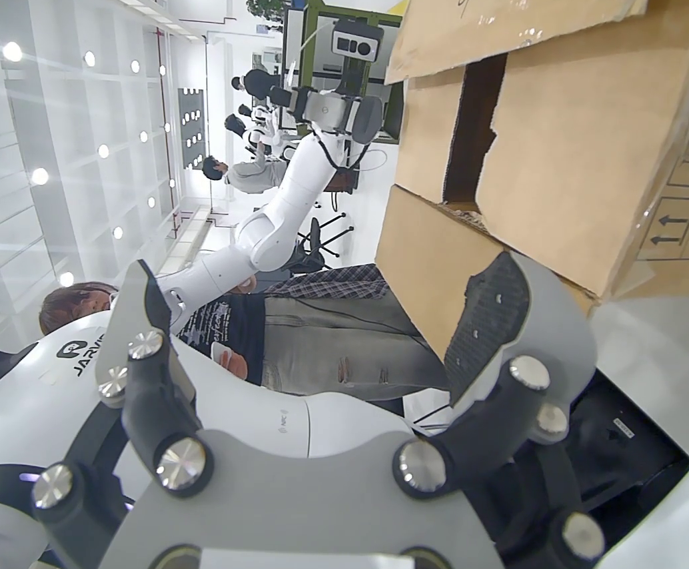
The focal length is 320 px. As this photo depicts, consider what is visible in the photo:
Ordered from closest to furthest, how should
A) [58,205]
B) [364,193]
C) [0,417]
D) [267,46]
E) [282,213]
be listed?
1. [0,417]
2. [282,213]
3. [364,193]
4. [58,205]
5. [267,46]

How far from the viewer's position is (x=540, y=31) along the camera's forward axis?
17.4 cm

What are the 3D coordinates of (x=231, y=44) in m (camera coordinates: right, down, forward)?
(-2.045, -4.313, 5.033)

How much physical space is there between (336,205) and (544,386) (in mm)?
3756

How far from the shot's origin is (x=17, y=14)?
2992mm

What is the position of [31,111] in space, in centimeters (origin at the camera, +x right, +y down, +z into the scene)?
(-416.1, -226.3, 343.7)

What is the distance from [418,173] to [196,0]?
7.066m

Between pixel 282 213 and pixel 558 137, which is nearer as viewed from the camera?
pixel 558 137

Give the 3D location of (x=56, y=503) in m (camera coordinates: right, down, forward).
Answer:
(-0.056, 0.044, 0.058)

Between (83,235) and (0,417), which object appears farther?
(83,235)

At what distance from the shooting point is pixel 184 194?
6120 millimetres

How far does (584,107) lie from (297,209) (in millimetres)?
503

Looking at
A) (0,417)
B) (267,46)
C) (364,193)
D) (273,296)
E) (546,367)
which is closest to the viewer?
(546,367)

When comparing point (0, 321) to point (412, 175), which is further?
point (0, 321)

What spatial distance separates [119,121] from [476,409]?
6.669 m

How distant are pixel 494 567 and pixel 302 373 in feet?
2.960

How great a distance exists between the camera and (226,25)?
4953 mm

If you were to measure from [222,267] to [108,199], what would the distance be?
223.76 inches

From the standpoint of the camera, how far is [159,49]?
5152 millimetres

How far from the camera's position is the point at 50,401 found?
0.328 m

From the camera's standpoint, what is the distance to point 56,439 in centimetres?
31.5

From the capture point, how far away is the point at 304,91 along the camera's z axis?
15.61 inches

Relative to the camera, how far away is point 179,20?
4.992 m
